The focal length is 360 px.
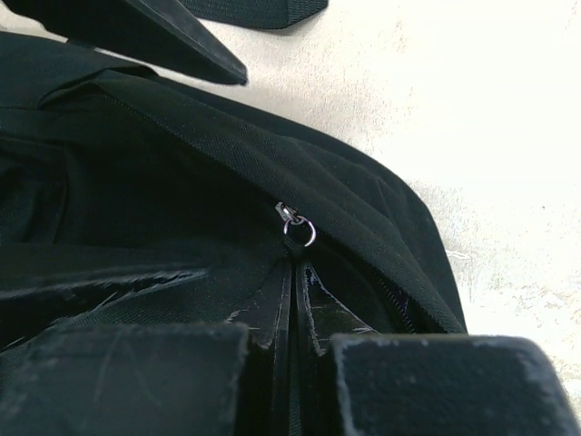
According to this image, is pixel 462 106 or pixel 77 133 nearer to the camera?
pixel 77 133

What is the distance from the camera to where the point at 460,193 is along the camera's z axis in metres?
0.21

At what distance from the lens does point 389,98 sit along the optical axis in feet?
0.70

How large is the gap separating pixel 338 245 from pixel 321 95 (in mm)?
125

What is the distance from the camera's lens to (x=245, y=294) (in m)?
0.16

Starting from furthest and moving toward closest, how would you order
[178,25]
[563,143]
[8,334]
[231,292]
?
[563,143], [231,292], [178,25], [8,334]

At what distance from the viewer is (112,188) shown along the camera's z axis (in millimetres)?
171

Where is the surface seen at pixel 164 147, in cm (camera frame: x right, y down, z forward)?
(-6.1, -3.5, 16.3)

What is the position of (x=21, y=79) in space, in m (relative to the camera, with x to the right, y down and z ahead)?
(-0.138, -0.072, 0.176)

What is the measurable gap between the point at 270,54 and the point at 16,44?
138mm

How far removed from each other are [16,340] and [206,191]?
95 mm

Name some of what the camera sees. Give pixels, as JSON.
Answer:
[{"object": "silver zip ring", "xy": [300, 232]}]

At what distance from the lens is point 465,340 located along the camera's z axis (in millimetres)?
33

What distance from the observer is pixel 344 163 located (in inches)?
7.32

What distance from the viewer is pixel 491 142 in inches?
8.03

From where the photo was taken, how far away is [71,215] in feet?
0.57

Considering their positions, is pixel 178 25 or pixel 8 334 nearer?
pixel 8 334

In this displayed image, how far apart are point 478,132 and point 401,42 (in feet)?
0.23
